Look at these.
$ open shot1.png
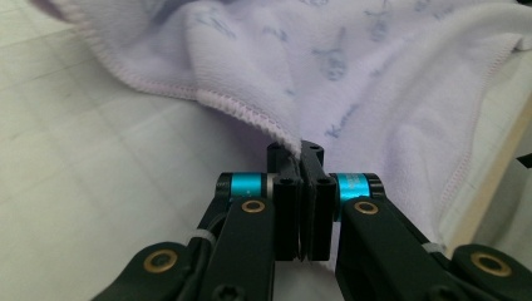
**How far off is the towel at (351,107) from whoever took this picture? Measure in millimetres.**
It's 135 mm away.

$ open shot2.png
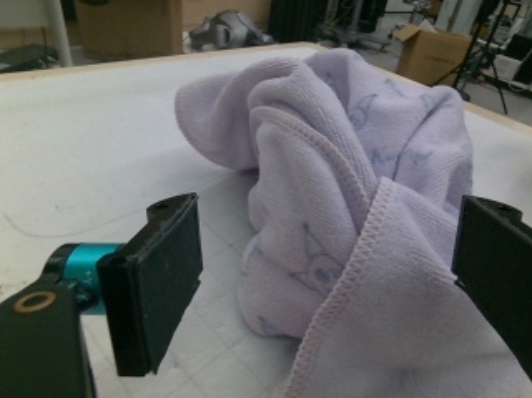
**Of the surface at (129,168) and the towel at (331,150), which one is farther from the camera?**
The surface at (129,168) is the more distant one.

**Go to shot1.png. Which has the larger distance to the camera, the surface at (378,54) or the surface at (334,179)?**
The surface at (378,54) is further away.

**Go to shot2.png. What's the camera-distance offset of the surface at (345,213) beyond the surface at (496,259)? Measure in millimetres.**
48 mm farther.

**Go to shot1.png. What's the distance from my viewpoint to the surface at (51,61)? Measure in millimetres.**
It's about 124 mm away.

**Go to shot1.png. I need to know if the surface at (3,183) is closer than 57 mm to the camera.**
No.

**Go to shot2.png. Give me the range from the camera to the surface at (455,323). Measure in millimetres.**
The camera is 105 mm from the surface at (455,323).

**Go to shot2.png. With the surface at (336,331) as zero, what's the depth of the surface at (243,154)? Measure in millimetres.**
The surface at (243,154) is 129 mm farther back.

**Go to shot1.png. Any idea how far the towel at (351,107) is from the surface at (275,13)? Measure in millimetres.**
About 66 mm.

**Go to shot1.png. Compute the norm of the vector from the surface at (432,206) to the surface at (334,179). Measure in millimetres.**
Somewhere around 56 mm.

